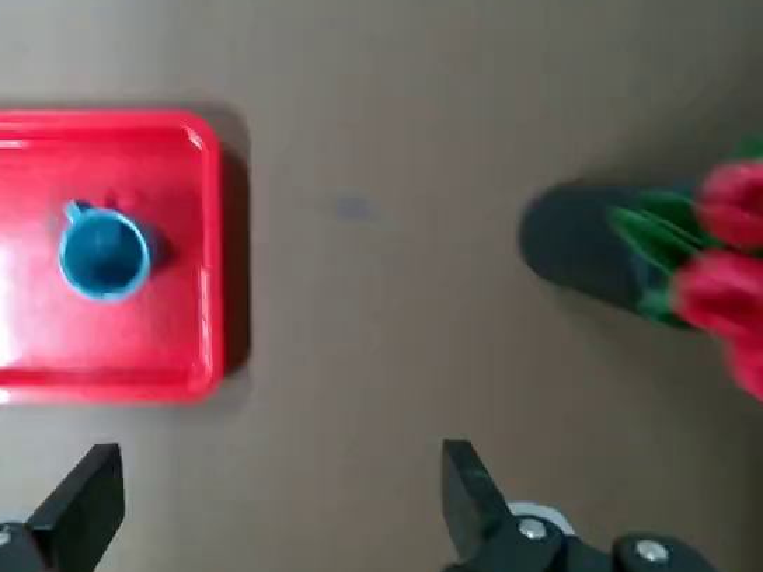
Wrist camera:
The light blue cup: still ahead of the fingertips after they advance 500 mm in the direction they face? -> No
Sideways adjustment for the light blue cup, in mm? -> 191 mm to the left
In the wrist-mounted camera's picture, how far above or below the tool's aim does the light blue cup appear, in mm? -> 13 mm up
